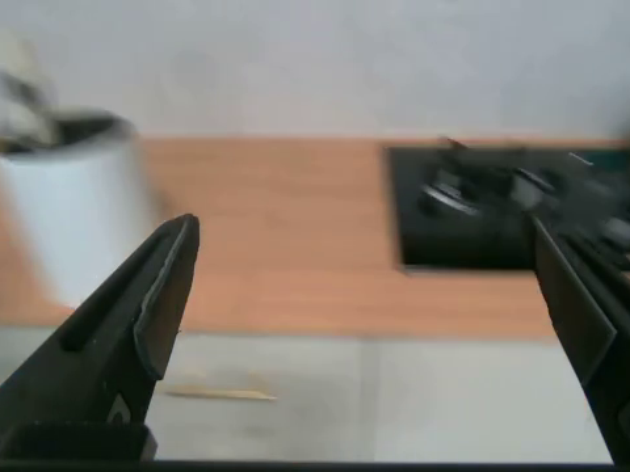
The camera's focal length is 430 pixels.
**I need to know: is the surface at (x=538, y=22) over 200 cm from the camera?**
nope

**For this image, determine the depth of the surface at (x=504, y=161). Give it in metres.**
0.777 m

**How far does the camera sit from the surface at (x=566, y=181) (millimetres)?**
744 mm

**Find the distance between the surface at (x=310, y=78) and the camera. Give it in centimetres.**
91.6 cm

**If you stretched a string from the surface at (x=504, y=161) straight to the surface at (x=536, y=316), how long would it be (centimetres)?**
37.2 cm

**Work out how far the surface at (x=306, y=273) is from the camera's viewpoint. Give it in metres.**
0.571 m

